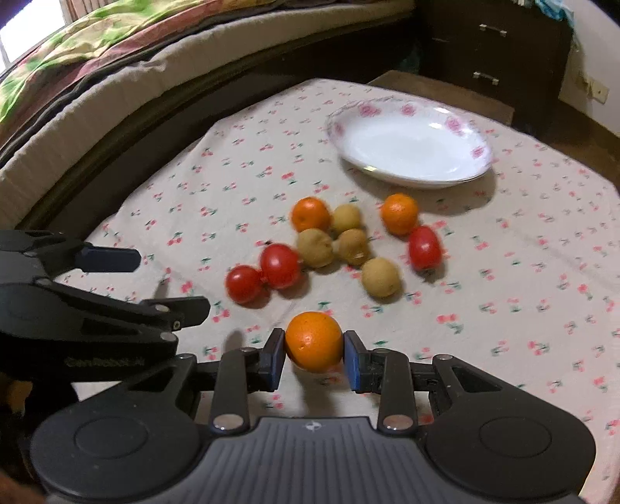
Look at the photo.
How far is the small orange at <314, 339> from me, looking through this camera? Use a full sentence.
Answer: The small orange at <314, 339> is at a depth of 13.0 cm.
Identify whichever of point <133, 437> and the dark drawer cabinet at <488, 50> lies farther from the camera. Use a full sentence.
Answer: Given point <133, 437> and the dark drawer cabinet at <488, 50>, the farther one from the lens is the dark drawer cabinet at <488, 50>.
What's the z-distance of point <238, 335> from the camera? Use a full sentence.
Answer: Point <238, 335> is at a depth of 19.9 cm.
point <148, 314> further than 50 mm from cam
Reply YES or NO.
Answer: YES
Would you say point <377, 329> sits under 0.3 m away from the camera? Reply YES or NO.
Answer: YES
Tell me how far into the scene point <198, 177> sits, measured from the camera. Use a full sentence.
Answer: From the lens, point <198, 177> is about 30.1 cm away.
